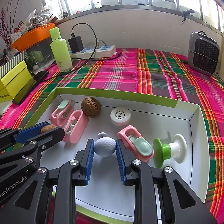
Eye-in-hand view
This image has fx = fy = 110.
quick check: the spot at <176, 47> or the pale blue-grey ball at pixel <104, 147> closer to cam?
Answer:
The pale blue-grey ball at pixel <104, 147> is the nearer one.
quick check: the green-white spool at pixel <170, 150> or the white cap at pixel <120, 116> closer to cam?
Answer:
The green-white spool is the nearer one.
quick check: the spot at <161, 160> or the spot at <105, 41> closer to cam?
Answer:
The spot at <161, 160> is the nearer one.
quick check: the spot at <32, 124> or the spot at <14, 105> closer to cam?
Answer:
The spot at <32, 124> is the nearer one.
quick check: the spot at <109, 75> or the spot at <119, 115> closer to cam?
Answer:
The spot at <119, 115> is the nearer one.
